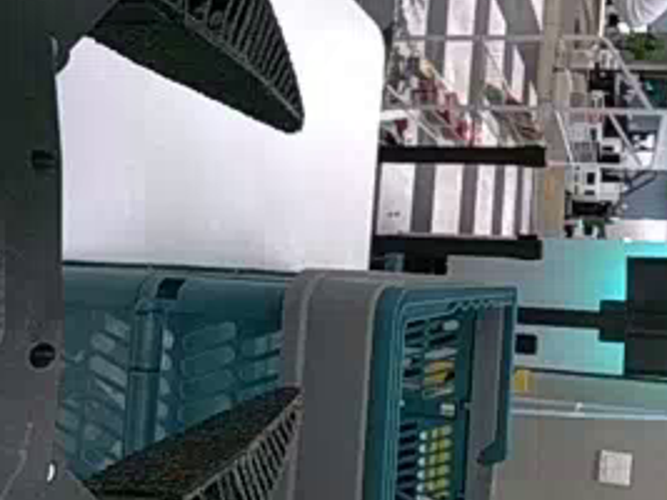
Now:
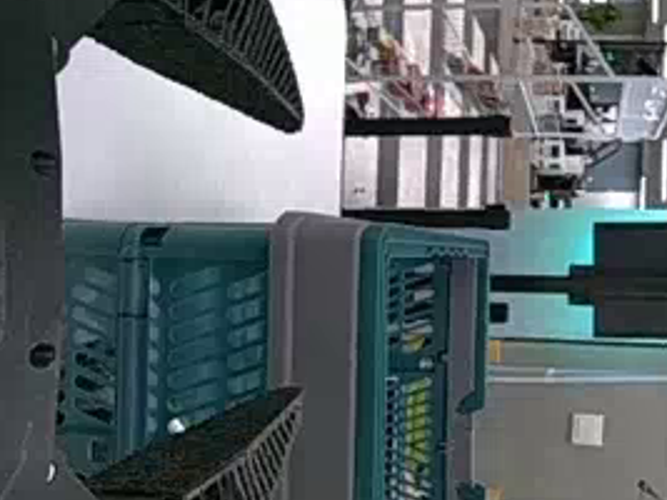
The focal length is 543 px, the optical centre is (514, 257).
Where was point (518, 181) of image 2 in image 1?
[552, 207]
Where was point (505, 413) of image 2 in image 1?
[531, 447]
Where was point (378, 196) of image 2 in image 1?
[412, 220]
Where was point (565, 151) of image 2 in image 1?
[601, 178]
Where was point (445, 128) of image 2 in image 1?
[481, 158]
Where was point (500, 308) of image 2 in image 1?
[529, 340]
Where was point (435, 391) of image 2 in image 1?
[456, 440]
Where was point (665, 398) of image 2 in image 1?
out of view
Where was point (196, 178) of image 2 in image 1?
[226, 216]
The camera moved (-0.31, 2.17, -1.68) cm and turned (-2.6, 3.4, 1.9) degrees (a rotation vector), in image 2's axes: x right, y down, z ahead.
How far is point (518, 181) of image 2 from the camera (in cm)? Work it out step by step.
In image 1: (552, 207)
Lens distortion: small
Without the rotation = (552, 207) rotated by (2.6, -3.4, -1.9) degrees = (518, 181)
Parallax in x = 518 − 518 = 0 px, too small to triangulate
Estimated depth ≈ 555.6 cm
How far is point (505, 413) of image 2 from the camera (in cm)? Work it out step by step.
In image 1: (531, 447)
Lens distortion: small
Without the rotation = (531, 447) rotated by (2.6, -3.4, -1.9) degrees = (505, 420)
Parallax in y = 420 − 413 = 7 px, too small to triangulate
Estimated depth ≈ 226.7 cm
